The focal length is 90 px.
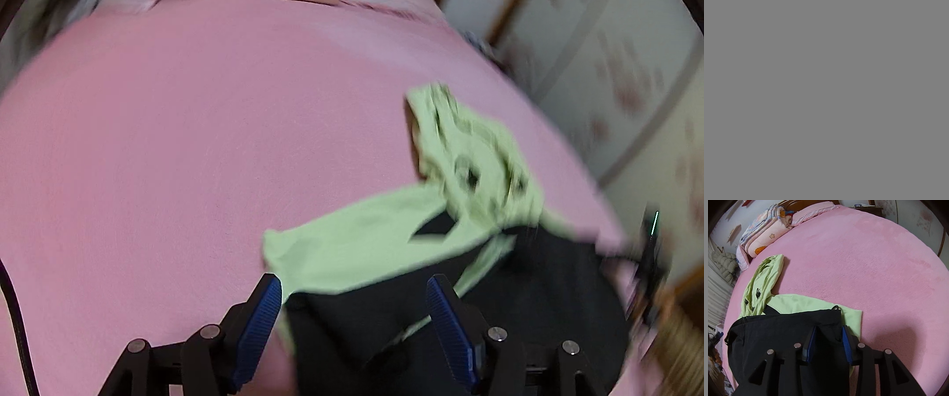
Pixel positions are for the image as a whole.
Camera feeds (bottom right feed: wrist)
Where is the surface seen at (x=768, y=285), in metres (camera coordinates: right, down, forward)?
(-0.159, -0.048, 0.201)

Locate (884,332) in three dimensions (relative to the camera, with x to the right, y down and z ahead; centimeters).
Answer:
(7.7, 3.9, 10.4)

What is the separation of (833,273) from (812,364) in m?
0.16

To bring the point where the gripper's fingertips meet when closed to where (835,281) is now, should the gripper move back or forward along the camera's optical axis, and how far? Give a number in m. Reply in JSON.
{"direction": "forward", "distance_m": 0.028}

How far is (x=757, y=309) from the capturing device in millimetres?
193

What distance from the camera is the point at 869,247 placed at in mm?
167

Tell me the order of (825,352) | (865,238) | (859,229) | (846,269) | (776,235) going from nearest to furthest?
(825,352)
(846,269)
(865,238)
(859,229)
(776,235)

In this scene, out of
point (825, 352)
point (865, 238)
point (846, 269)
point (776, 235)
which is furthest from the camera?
point (776, 235)

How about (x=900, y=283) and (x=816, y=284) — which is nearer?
(x=900, y=283)

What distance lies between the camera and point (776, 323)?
155 millimetres

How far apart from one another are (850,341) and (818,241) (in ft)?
1.03

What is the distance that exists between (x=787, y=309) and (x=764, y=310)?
0.300ft

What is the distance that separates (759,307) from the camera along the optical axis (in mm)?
188

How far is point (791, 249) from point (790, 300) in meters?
0.30

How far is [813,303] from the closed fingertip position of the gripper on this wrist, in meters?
0.05

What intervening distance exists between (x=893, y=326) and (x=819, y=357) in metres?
0.11

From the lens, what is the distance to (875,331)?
10.9 cm

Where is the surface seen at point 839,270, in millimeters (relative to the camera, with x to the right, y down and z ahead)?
(21, -63, 166)

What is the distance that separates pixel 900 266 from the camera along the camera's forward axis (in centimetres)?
12.0

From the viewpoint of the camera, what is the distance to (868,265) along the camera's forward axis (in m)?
0.15

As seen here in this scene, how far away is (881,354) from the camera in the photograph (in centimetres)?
6.6

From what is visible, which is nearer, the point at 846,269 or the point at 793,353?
the point at 793,353

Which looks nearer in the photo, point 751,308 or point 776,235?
point 751,308

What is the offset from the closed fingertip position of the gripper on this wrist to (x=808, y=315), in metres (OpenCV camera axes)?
(-0.032, -0.018, 0.012)

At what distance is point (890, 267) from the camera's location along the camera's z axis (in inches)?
5.01

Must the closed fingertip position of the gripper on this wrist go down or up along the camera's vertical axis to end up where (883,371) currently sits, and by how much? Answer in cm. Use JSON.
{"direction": "down", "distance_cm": 1.9}

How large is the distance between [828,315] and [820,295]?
41 millimetres
